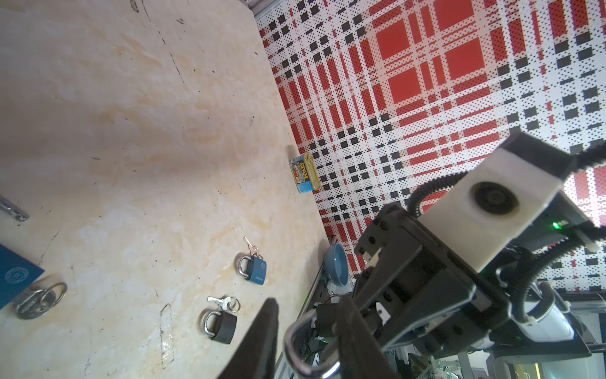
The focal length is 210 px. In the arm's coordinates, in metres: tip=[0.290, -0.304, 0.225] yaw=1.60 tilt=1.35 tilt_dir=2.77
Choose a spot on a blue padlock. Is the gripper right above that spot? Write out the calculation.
Blue padlock: pixel (255, 266)
Spot straight below the gripper: (83, 338)
Error right in the picture ~ 0.177 m
Error up in the picture ~ 0.104 m
Picture right, in the arm's axes = (cos(yaw), sin(yaw)) = (cos(1.60), sin(1.60)) = (-0.029, 1.000)
Picture up, in the arm's axes = (-sin(yaw), cos(yaw)) = (-1.000, -0.029)
Move = error right * picture right + error up * picture up = 0.177 * (-0.029, 1.000) + 0.104 * (-1.000, -0.029) = (-0.109, 0.174) m
Target = tip + move = (0.290, -0.304) + (-0.109, 0.174) = (0.181, -0.130) m
Distance to move = sqrt((-0.109)**2 + 0.174**2) = 0.205 m
Lined up (within 0.02 m)? 0.205 >= 0.02, so no
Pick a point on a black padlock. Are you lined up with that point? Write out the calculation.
Black padlock: pixel (224, 328)
Spot straight below the gripper: (83, 338)
Error right in the picture ~ 0.139 m
Error up in the picture ~ 0.018 m
Picture right, in the arm's axes = (cos(yaw), sin(yaw)) = (cos(1.60), sin(1.60)) = (-0.029, 1.000)
Picture up, in the arm's axes = (-sin(yaw), cos(yaw)) = (-1.000, -0.029)
Move = error right * picture right + error up * picture up = 0.139 * (-0.029, 1.000) + 0.018 * (-1.000, -0.029) = (-0.022, 0.138) m
Target = tip + move = (0.290, -0.304) + (-0.022, 0.138) = (0.268, -0.166) m
Distance to move = sqrt((-0.022)**2 + 0.138**2) = 0.140 m
Lined up (within 0.02 m)? 0.140 >= 0.02, so no
